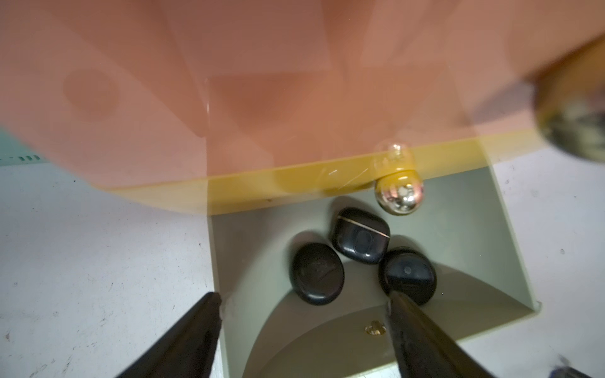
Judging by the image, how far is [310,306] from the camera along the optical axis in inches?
8.06

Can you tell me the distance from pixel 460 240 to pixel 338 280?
0.121m

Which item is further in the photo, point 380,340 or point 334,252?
point 334,252

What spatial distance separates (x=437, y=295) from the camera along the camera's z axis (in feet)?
0.655

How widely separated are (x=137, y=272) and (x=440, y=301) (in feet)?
0.949

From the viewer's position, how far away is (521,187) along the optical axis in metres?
0.268

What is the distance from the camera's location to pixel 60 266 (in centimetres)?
20.2

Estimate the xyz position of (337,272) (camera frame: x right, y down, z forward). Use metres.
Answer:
(0.032, 0.075, 0.196)

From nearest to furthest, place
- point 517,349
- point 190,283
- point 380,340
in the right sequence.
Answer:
point 380,340, point 190,283, point 517,349

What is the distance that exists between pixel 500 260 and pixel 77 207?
389mm

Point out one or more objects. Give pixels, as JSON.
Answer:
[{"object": "drawer", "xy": [249, 249]}]

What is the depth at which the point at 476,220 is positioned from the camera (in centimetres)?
18.6

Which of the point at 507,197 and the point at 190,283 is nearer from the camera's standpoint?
the point at 190,283

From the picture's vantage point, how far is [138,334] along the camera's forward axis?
0.653ft

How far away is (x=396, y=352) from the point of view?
0.289ft

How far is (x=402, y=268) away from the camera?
0.198 meters

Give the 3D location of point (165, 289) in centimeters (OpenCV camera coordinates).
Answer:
(-13.6, 9.5, 20.8)

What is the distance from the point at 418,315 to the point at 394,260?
13.3 cm
